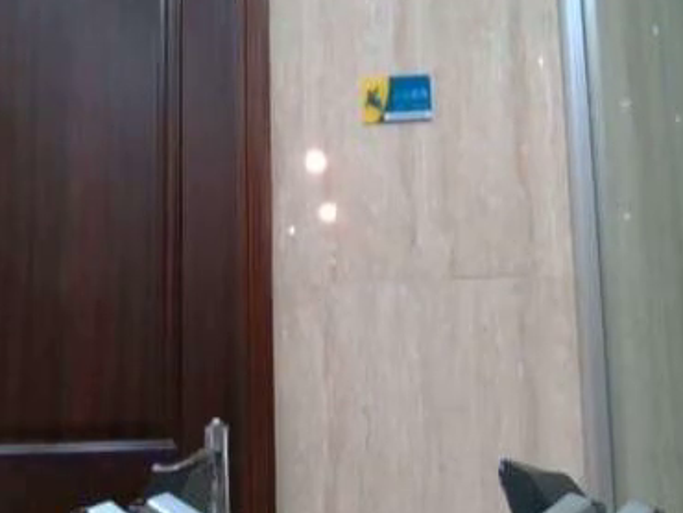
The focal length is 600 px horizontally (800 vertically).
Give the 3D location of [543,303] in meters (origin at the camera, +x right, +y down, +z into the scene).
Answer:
(0.332, 0.057, 0.992)

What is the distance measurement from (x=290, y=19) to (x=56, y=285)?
1.850ft

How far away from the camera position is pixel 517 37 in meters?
1.052

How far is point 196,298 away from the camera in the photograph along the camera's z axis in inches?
42.81

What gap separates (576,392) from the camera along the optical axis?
97.2 centimetres

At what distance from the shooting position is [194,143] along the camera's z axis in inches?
44.22

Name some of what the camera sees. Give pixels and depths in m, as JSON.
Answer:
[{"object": "blue wall sticker", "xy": [397, 96], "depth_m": 1.043}]

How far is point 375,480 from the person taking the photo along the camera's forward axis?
959mm

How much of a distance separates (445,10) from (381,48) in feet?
0.408

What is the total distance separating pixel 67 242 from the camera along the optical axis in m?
1.104

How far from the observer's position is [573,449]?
960 mm

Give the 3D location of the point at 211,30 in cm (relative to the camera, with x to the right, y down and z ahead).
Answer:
(-24.9, -32.5, 114.8)

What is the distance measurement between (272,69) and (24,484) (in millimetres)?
709

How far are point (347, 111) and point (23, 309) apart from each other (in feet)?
2.150

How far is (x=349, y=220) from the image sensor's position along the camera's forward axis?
1017 millimetres
